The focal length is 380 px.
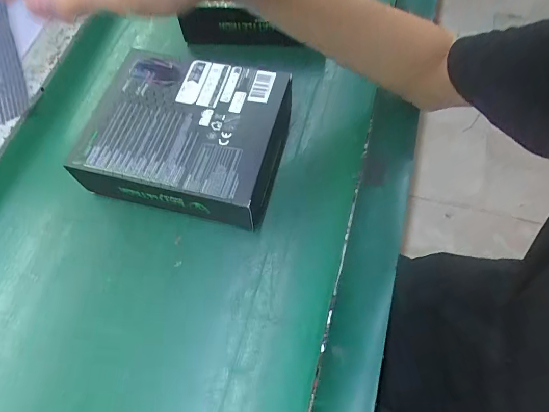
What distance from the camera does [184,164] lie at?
350 millimetres

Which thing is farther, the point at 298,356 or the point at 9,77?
the point at 9,77

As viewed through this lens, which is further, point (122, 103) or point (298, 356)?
point (122, 103)

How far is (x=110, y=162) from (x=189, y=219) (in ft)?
0.300

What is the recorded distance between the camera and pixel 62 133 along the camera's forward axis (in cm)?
51.6

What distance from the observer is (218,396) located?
12.55 inches

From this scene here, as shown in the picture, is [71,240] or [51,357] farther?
[71,240]

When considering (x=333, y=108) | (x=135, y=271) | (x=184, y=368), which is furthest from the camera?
(x=333, y=108)

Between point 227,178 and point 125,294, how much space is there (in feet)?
0.484

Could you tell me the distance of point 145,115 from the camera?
37.4 cm

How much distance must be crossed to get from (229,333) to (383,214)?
18.8 cm

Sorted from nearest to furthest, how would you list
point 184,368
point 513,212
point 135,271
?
point 184,368 → point 135,271 → point 513,212

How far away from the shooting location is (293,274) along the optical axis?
0.362 meters

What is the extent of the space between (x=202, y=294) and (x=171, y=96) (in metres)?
0.202

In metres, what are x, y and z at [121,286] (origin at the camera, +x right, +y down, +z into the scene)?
(-0.146, 0.076, 0.358)

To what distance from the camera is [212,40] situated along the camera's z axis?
0.443 metres

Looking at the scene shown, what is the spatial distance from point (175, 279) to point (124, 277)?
49 mm

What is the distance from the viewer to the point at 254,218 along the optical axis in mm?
371

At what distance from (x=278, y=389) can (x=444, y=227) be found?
0.966m

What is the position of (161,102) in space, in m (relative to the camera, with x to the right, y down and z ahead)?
(-0.113, -0.104, 0.376)

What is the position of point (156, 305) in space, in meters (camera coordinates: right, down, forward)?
(-0.110, 0.092, 0.350)

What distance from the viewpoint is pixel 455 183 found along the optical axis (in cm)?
109.5

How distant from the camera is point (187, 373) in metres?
0.327
